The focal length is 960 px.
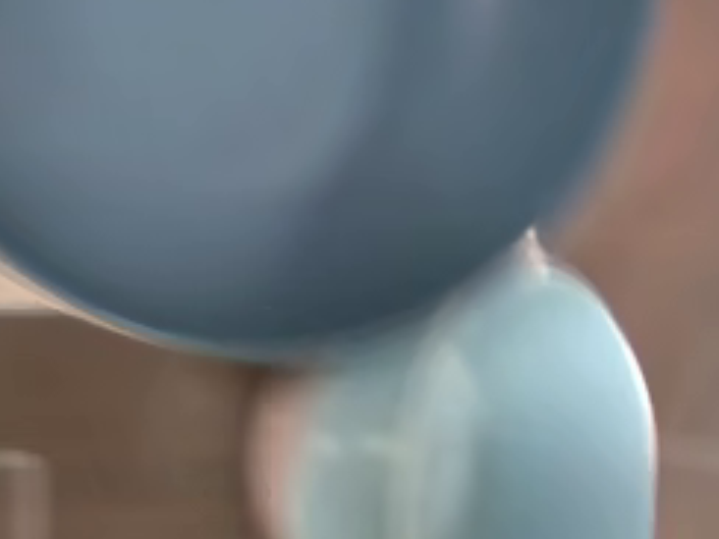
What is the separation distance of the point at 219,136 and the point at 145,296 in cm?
6.0

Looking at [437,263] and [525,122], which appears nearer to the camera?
[437,263]

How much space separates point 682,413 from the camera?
0.37 meters

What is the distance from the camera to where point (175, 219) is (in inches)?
9.88

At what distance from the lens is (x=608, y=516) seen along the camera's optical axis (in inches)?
10.82

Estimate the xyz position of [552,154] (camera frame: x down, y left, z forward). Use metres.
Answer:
(-0.028, -0.047, 0.258)

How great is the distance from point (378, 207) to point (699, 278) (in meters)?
0.16

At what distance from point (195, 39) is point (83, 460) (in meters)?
0.12

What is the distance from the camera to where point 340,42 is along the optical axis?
0.929 feet

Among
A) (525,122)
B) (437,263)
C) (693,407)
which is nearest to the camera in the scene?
(437,263)

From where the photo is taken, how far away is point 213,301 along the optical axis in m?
0.23

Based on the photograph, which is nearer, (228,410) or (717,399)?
(228,410)

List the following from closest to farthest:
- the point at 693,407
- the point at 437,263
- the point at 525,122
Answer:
the point at 437,263
the point at 525,122
the point at 693,407

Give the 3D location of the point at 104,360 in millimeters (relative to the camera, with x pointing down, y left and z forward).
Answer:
(25, 72, 261)

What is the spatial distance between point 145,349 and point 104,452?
3.2 centimetres

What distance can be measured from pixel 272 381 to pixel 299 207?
0.06 meters

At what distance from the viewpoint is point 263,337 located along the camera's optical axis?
0.21 meters

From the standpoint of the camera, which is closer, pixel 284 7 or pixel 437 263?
pixel 437 263

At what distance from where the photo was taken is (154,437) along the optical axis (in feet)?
0.88

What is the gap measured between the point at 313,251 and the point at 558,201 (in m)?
0.06

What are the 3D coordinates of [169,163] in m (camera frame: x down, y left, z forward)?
(-0.028, 0.051, 0.255)

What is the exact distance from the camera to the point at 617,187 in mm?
351

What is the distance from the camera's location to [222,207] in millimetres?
258
